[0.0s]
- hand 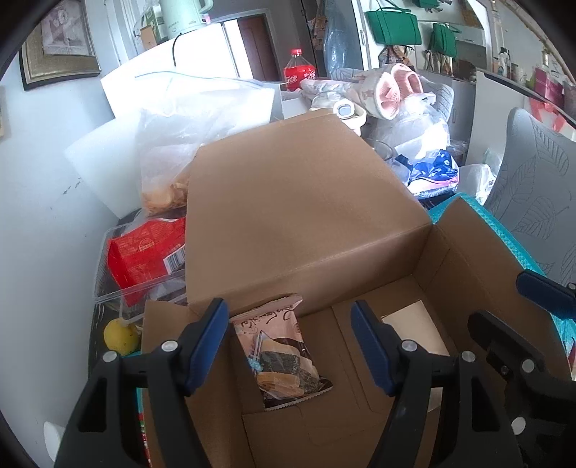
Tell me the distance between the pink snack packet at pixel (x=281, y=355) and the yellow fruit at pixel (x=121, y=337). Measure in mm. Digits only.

225

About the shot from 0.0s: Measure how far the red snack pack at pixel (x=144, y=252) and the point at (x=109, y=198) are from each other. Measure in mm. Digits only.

191

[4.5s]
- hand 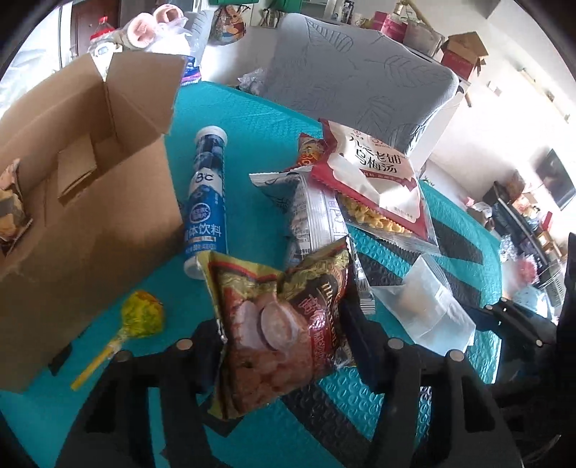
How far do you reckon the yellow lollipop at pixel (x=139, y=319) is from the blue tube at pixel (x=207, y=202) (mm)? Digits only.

83

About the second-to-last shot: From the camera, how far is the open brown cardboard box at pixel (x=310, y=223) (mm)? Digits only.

188

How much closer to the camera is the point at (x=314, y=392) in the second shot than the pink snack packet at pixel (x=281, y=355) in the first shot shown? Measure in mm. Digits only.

62

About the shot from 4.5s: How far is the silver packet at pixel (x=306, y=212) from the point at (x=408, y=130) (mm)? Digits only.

388

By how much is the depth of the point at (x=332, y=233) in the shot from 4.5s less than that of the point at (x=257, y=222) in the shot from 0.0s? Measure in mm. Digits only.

76

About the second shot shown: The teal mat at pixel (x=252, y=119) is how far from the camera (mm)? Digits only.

258

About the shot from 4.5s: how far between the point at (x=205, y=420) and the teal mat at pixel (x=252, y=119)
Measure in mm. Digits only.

314

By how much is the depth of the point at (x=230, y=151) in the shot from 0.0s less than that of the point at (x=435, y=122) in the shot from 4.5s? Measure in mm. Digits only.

749

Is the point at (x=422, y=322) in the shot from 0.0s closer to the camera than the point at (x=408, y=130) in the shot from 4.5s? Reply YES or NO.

YES

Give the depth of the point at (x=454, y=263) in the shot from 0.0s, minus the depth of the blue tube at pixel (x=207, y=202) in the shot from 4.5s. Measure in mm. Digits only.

21

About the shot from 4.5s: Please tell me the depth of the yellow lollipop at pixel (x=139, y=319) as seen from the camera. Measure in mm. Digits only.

92

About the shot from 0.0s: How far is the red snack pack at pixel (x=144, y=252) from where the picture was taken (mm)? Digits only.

248

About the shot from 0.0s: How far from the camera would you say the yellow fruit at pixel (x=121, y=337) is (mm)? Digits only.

215

